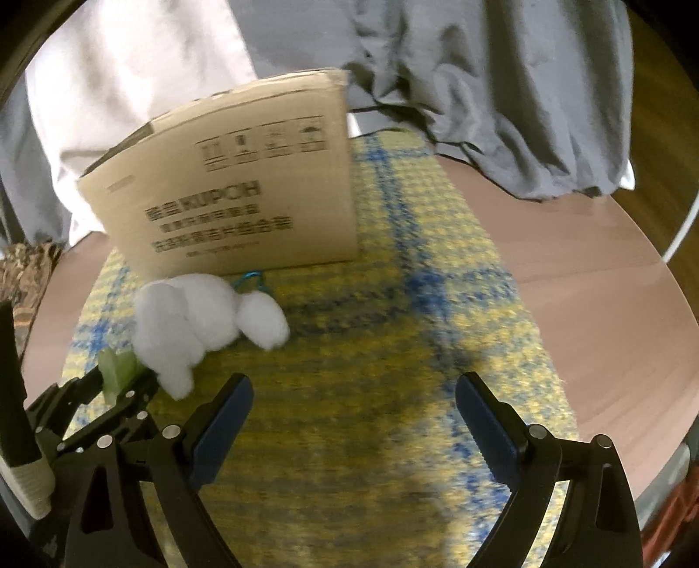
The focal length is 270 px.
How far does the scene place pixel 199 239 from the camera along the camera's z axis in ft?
0.64

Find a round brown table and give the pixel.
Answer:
(612, 306)

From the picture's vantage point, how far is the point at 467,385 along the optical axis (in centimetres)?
9.7

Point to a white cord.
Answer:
(686, 219)

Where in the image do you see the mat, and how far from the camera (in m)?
(415, 350), 0.185 m

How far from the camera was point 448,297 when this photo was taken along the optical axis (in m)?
0.21

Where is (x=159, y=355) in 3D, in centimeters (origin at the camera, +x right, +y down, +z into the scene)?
(-12.3, 3.4, 13.5)

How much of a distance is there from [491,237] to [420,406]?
0.20 m

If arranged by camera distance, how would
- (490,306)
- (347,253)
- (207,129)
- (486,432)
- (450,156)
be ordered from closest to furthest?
(486,432), (207,129), (490,306), (347,253), (450,156)

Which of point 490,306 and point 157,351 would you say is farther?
point 490,306

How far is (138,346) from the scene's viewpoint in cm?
13.0

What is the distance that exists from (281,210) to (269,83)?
0.17 metres

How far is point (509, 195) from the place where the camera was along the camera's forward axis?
1.028 ft

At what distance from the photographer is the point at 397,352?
0.610 feet

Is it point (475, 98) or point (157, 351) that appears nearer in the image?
point (157, 351)

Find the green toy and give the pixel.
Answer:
(115, 372)

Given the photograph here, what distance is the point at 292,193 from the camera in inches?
6.80

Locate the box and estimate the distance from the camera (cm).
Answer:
(245, 197), 17.0 cm

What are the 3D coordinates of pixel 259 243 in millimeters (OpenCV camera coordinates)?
(-78, -47, 208)

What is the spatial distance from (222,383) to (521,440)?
0.19 metres

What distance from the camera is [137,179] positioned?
0.448 ft

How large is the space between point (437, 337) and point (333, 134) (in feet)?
0.51
